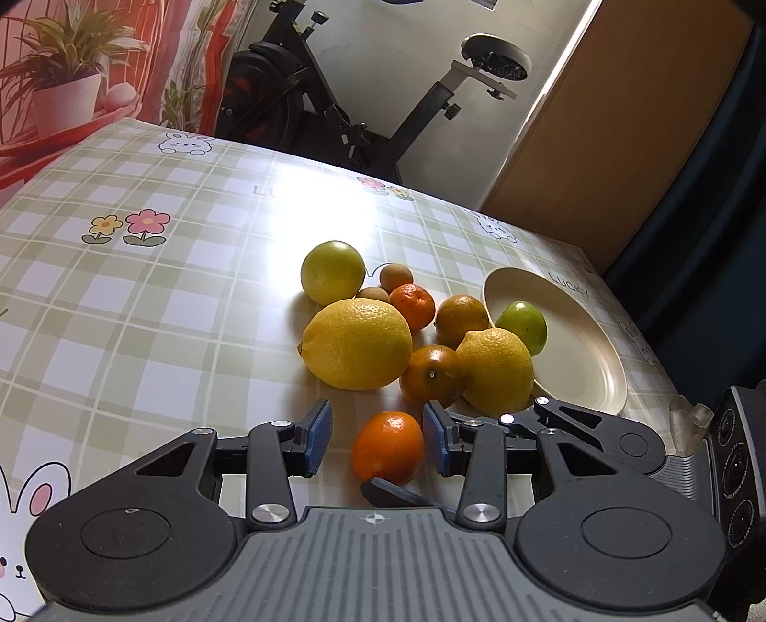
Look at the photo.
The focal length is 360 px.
Judging by eye, the beige plate is 339 mm from the camera.
As for the yellow-green fruit located at x=357, y=342 and the small orange fruit located at x=387, y=450, the farther away is the yellow-green fruit.
To grasp the yellow-green fruit located at x=357, y=342, the gripper must open about 65 mm.
